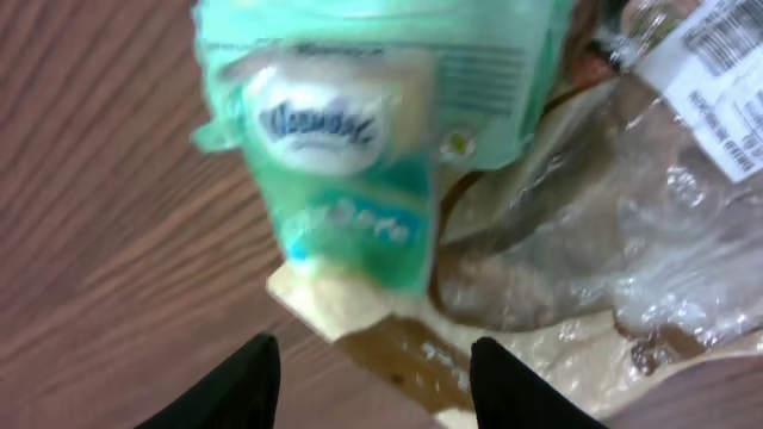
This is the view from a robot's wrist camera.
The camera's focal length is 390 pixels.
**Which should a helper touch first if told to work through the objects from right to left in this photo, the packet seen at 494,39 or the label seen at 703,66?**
The label

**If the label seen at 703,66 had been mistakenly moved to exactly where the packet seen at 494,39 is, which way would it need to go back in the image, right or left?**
Right

